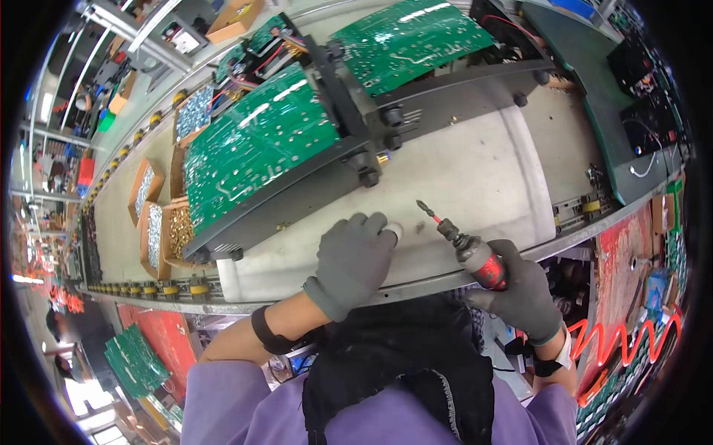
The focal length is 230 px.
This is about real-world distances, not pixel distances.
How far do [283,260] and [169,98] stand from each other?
2.174ft

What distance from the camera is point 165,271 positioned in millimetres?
466

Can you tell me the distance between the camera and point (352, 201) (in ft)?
1.059

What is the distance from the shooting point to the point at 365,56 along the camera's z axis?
273 mm

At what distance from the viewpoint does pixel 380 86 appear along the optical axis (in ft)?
0.880

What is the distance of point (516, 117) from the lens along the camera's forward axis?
0.287 meters

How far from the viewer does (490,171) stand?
0.958 ft

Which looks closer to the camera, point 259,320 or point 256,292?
point 259,320

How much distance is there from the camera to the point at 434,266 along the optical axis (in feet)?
0.995

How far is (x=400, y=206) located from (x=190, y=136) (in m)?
0.508

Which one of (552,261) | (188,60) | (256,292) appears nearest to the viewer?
(256,292)

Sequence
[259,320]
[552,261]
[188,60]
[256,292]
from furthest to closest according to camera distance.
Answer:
[552,261]
[188,60]
[256,292]
[259,320]

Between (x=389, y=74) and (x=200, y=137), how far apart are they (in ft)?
0.970

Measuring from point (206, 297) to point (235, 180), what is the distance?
13.24 inches

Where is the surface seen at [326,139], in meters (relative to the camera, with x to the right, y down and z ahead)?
(-0.028, -0.079, 0.222)

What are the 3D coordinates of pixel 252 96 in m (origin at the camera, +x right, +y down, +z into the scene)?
(-0.141, -0.169, 0.263)

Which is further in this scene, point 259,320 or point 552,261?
point 552,261

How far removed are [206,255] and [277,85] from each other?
24.6 cm

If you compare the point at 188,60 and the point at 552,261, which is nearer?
the point at 188,60

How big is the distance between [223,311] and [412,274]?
34.9 cm

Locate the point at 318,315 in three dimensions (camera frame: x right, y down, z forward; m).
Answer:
(-0.040, 0.113, 0.241)

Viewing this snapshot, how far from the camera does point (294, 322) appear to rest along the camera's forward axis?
0.781 ft

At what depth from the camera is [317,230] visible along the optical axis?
0.332 m
